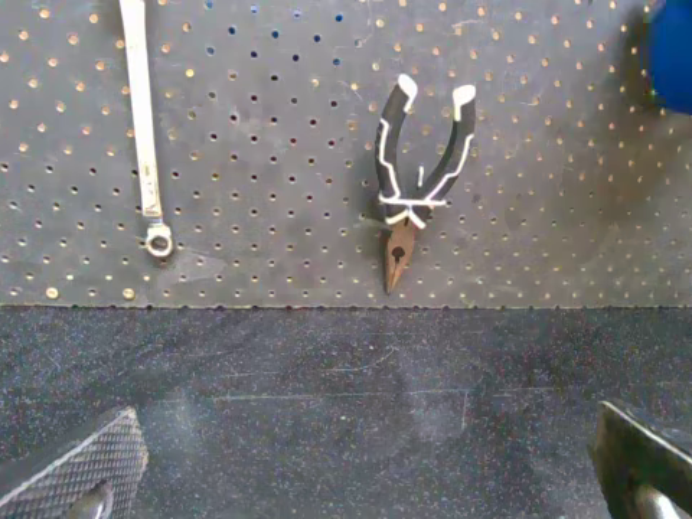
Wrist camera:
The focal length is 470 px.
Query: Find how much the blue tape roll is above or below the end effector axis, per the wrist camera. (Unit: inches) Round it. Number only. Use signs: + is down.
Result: -2
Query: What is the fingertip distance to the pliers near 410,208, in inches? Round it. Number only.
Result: 9
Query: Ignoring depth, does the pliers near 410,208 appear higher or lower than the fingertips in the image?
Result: higher
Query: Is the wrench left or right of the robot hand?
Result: left
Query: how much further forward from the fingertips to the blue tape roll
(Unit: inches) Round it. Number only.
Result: 10
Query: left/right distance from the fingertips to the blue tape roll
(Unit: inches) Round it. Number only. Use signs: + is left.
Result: -8
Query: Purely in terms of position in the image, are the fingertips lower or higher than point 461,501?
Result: higher
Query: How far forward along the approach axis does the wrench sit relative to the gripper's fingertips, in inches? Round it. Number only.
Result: 9
